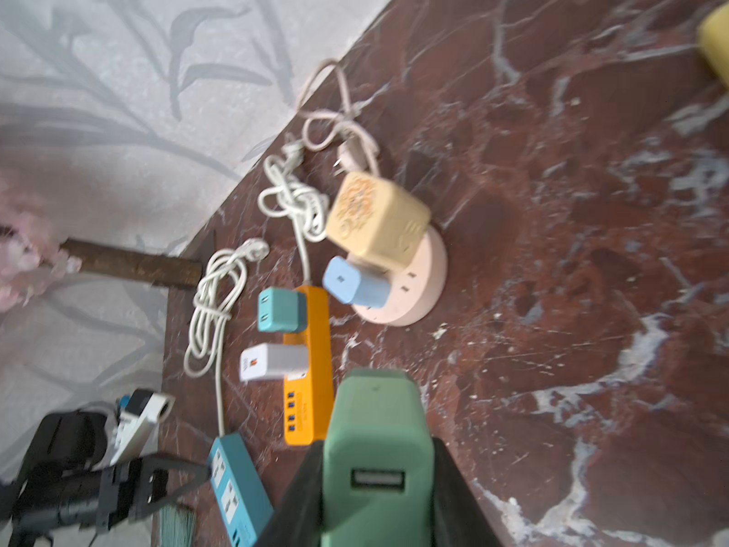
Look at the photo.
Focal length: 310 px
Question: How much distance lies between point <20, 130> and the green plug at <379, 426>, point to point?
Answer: 74.5cm.

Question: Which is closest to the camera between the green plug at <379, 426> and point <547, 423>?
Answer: The green plug at <379, 426>.

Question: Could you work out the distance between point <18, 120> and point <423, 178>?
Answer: 63.6cm.

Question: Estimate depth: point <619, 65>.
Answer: 21.0cm.

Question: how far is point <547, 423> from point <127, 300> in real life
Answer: 92.5cm.

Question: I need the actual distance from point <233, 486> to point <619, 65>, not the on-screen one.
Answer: 54.5cm.

